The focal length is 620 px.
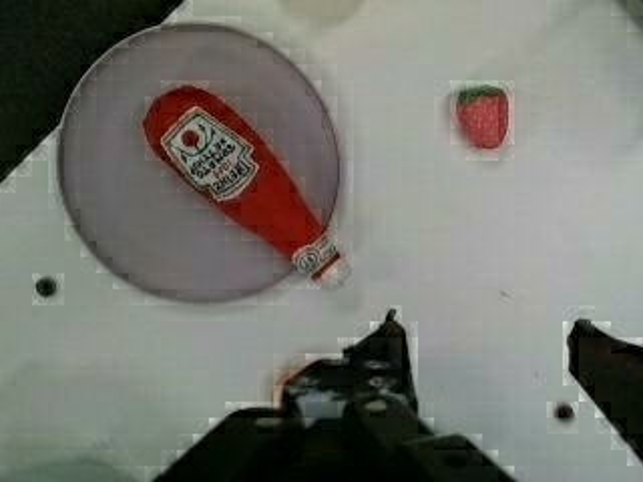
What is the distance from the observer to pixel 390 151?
1.815ft

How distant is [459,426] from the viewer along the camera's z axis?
547mm

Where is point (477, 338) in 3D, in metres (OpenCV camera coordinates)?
(0.139, 0.087, 0.547)

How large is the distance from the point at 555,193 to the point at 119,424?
434 mm

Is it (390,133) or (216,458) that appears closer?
(216,458)

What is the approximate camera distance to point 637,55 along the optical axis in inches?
21.46

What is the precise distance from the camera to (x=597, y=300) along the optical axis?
54.5cm

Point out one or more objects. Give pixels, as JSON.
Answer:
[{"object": "bottle", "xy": [238, 185]}]

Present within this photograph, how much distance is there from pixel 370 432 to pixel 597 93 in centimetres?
53.4

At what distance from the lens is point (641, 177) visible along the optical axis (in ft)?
1.783

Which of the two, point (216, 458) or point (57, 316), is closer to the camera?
point (216, 458)

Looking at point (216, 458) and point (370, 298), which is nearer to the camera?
point (216, 458)

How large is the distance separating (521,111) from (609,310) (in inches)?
7.77

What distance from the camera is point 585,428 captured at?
1.769 ft

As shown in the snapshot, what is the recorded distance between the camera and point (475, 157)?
1.806 ft

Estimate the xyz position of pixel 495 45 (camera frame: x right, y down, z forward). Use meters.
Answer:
(0.157, -0.177, 0.550)

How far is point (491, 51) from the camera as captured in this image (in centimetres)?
55.0

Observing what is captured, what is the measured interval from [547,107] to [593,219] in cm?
11.1
